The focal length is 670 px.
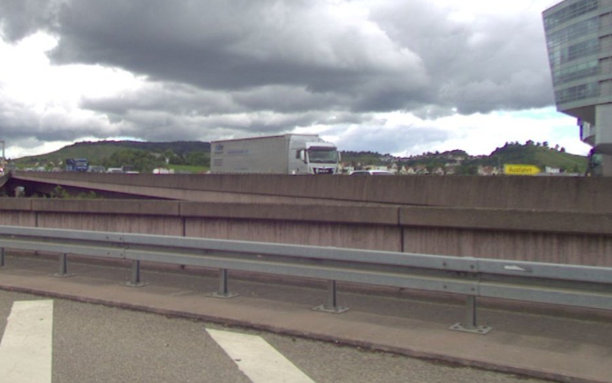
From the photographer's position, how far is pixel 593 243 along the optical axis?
6.68 metres

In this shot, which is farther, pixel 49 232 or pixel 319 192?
pixel 319 192

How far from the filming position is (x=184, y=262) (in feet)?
23.6

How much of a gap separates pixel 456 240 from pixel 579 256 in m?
1.07

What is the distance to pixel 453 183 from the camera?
800 inches

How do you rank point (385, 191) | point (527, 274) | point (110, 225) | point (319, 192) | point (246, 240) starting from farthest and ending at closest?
point (319, 192), point (385, 191), point (110, 225), point (246, 240), point (527, 274)

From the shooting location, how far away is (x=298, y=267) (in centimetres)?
657

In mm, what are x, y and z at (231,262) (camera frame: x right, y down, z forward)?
(-782, 711, 6902)

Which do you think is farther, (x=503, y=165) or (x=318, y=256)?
(x=503, y=165)

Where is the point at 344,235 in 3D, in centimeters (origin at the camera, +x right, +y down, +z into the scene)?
(40, 48, 781)

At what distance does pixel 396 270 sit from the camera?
20.3 ft

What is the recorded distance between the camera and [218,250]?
6.99 m

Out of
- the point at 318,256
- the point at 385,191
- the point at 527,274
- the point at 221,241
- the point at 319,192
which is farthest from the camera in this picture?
the point at 319,192

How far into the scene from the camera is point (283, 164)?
152 feet

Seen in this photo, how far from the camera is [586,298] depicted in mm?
5455

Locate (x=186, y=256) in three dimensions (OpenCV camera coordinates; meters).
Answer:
(-1.31, 0.69, 7.21)

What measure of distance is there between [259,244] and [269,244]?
131mm

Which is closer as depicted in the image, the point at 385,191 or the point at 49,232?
the point at 49,232

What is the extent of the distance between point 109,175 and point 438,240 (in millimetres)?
51659

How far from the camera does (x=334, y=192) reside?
83.5ft

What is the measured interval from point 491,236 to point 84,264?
18.8 ft

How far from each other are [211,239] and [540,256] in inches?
148

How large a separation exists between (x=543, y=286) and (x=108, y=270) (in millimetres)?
5877
